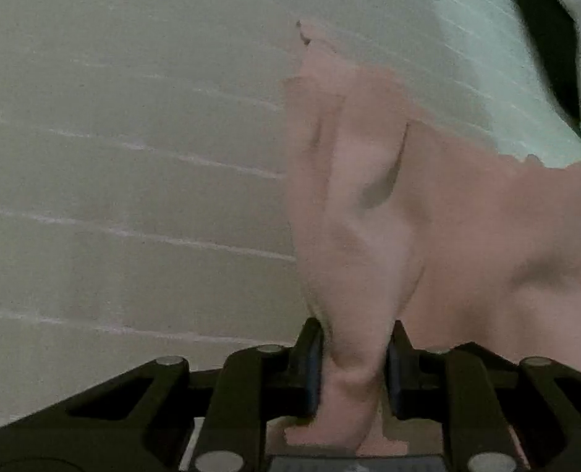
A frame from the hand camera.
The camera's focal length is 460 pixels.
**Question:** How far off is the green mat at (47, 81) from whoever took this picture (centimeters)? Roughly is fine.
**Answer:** 19 centimeters

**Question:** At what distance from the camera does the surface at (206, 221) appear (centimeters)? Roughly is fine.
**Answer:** 21 centimeters

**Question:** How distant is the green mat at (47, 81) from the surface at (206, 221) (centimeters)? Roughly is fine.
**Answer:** 11 centimeters

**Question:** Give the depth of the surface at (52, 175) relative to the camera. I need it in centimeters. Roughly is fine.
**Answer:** 18 centimeters

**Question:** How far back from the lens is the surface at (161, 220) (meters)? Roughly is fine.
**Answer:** 0.20 meters

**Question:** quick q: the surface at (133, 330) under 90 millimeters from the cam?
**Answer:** no

